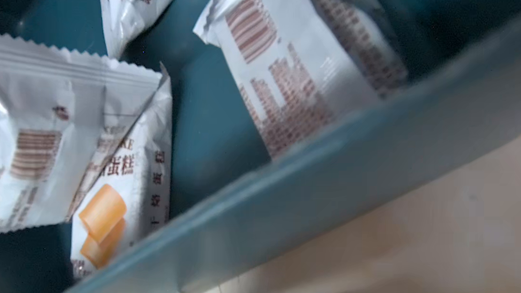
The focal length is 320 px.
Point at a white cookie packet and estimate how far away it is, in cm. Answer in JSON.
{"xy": [63, 103], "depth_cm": 10.7}
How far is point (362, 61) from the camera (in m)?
0.08
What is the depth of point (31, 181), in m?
0.12
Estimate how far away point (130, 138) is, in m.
0.13
